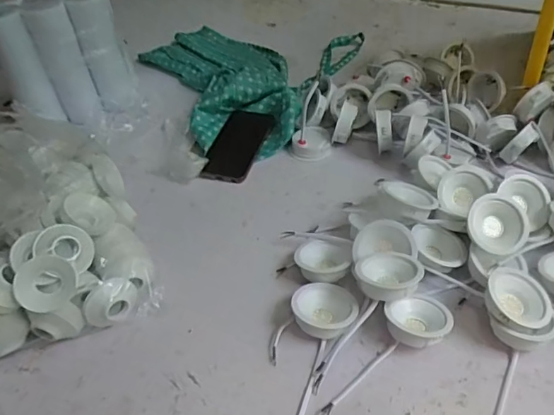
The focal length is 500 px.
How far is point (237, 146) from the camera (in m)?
0.794
